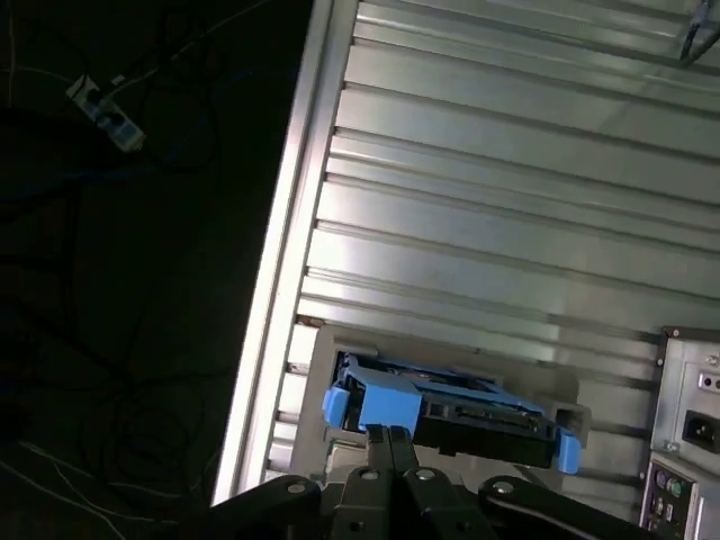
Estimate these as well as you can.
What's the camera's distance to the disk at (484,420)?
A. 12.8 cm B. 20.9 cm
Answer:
B.
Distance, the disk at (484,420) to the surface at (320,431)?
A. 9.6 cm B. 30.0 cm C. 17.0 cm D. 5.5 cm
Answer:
C.
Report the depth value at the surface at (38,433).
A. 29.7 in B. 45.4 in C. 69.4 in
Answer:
B.
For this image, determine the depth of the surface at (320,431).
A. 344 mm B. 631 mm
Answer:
A.
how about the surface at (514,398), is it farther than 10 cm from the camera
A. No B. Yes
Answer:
B.
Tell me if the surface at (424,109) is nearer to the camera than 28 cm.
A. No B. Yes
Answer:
A.
